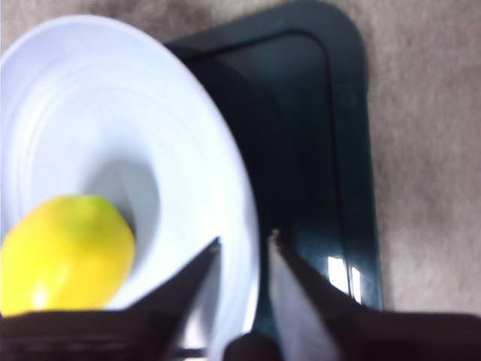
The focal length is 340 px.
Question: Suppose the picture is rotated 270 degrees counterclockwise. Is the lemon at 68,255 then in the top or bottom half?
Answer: top

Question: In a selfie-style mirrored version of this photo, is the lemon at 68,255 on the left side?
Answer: no

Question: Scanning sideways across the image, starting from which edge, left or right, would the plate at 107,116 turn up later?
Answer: right

